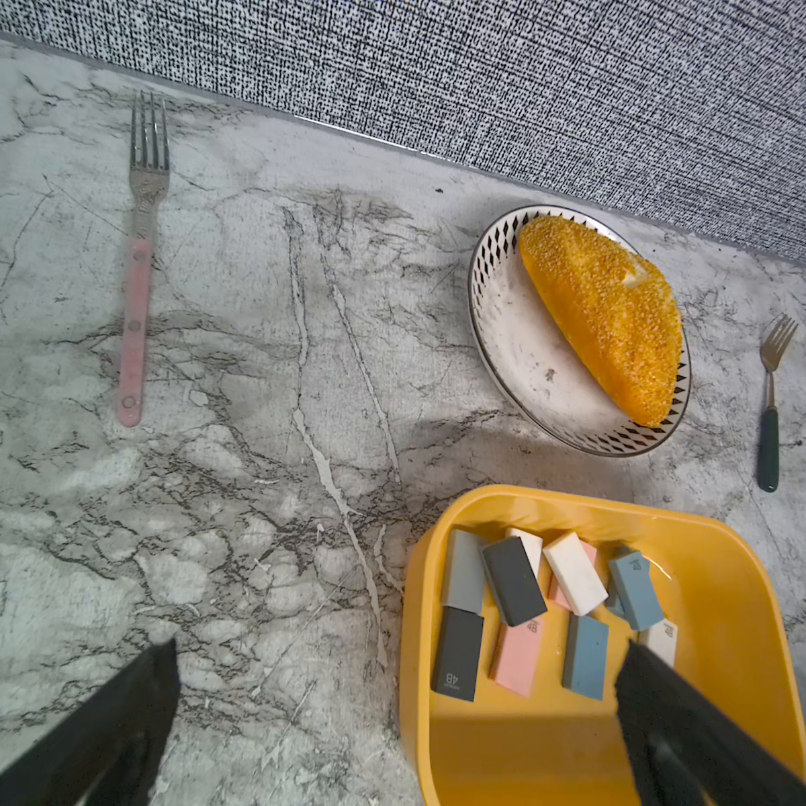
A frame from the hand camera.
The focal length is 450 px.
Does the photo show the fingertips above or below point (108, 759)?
above
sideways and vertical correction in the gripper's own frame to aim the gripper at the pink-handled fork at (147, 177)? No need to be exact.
left: 16 cm, up: 8 cm
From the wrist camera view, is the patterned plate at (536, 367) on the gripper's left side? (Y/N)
N
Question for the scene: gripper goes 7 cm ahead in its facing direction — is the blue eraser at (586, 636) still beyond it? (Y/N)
Y
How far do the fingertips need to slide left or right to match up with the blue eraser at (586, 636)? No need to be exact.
right: 13 cm
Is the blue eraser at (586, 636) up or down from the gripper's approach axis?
down
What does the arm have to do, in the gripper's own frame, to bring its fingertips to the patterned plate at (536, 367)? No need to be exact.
right: 12 cm, down: 4 cm, forward: 27 cm
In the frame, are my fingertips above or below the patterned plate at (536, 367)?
below
